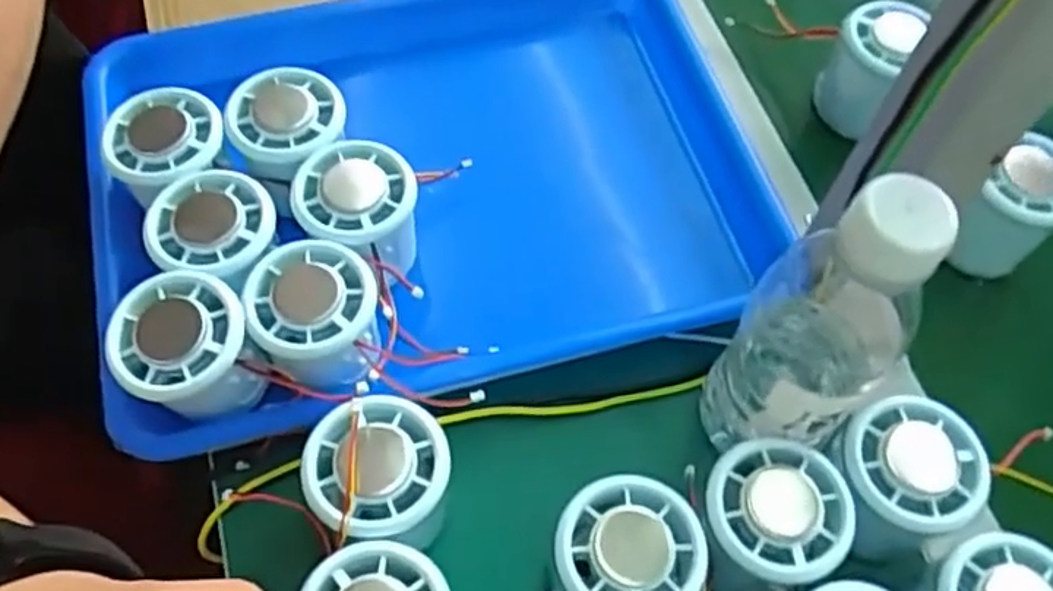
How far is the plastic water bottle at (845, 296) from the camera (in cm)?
35.7
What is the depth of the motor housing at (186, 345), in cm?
39.1
